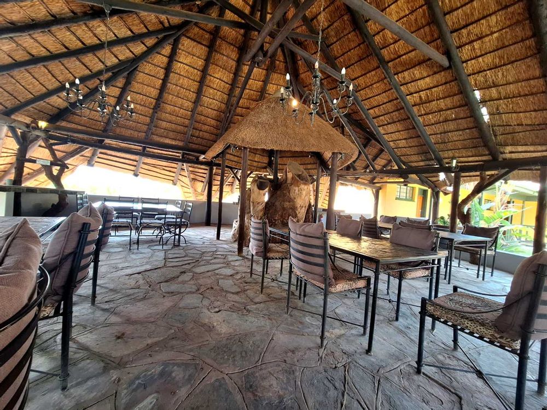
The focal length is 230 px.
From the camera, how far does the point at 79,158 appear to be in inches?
377

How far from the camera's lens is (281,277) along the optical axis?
151 inches

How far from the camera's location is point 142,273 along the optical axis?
357 cm

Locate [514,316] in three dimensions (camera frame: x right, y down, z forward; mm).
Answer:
(1385, 640, 1322)

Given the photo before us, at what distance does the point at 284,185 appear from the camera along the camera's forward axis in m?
6.03

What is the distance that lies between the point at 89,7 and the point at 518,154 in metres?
9.73

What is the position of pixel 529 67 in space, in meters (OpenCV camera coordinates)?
(4.58, -2.46, 4.12)

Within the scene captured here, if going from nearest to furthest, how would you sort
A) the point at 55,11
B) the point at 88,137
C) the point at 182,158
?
the point at 55,11 → the point at 88,137 → the point at 182,158

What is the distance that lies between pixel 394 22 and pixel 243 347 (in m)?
5.08

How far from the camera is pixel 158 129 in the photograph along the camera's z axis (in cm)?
801

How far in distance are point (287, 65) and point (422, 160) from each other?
522cm

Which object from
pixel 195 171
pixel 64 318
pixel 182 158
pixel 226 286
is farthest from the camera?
pixel 195 171

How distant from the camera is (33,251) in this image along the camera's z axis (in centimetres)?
82

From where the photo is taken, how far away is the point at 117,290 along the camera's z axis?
115 inches

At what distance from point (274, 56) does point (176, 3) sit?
2.82m

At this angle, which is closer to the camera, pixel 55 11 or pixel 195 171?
pixel 55 11

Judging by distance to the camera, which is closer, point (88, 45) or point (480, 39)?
point (480, 39)

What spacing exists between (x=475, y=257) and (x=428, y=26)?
5.43 metres

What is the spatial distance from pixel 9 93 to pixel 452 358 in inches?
372

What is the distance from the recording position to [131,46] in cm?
548

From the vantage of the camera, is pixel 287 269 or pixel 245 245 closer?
pixel 287 269

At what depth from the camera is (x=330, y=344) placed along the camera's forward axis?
2.07 metres

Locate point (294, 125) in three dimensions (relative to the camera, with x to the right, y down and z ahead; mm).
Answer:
(482, -1869, 5402)
